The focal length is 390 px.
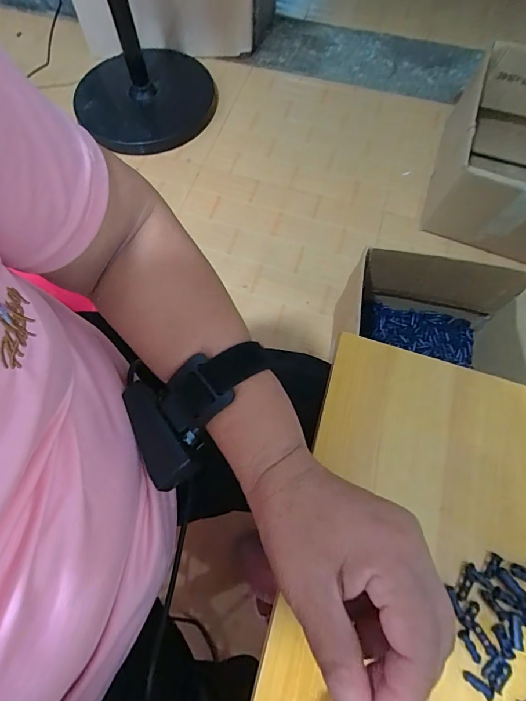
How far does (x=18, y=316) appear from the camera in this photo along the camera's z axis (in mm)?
177

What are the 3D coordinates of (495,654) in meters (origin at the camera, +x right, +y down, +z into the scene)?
(0.140, 0.183, 0.276)

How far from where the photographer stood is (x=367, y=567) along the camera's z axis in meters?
0.193

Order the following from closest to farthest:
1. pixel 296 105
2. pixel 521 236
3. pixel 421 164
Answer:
pixel 521 236, pixel 421 164, pixel 296 105

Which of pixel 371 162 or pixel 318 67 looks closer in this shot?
pixel 371 162

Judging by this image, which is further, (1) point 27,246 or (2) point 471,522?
(2) point 471,522

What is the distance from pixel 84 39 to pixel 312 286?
1.109 m

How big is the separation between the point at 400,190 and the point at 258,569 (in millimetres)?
896

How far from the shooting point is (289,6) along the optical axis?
4.243ft

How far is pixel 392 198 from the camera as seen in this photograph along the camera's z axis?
980 millimetres

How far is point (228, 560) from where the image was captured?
28.44 inches

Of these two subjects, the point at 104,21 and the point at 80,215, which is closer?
the point at 80,215

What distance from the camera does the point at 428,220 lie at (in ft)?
3.028

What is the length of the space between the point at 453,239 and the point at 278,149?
0.499 m

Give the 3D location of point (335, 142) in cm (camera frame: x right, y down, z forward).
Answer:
(19.0, -55.5, 99.3)

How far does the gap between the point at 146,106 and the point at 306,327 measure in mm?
827

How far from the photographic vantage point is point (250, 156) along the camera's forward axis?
100.5cm

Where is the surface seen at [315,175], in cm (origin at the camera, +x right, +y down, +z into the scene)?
(13.7, -46.3, 99.3)

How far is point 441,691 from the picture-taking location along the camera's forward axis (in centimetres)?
27.1

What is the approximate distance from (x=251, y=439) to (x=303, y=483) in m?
0.036

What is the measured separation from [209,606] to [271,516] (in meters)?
0.603

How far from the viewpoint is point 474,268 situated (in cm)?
66.4

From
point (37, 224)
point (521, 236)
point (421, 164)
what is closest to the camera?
point (37, 224)
